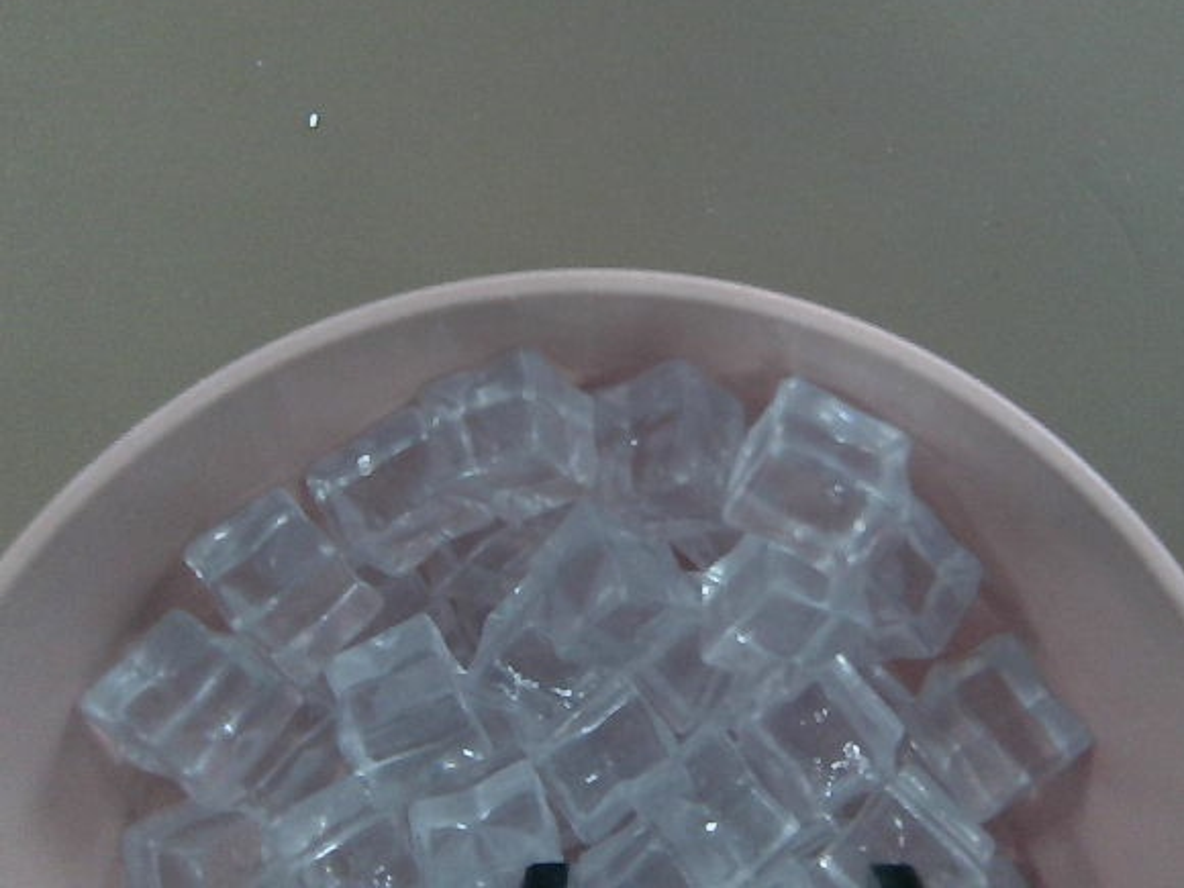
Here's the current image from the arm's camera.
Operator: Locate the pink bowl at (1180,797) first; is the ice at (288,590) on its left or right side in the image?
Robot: Left.
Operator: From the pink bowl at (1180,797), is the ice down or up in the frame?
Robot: Up.
